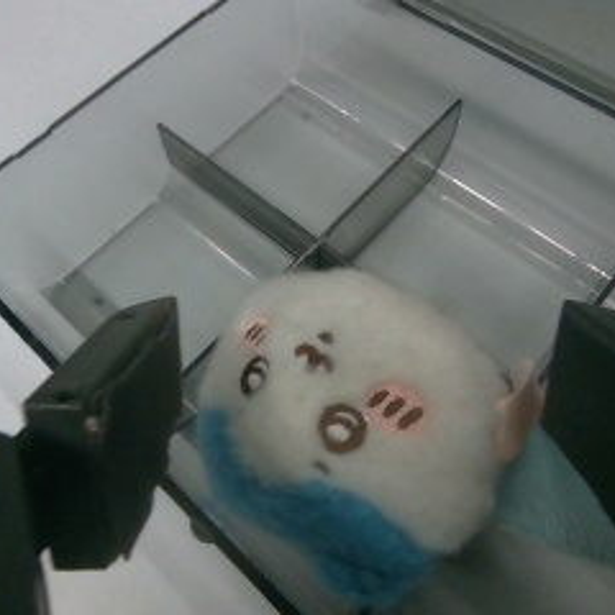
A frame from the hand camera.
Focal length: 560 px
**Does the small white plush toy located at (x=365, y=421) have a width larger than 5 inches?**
No.

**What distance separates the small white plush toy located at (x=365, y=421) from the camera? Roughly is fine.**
4 inches.

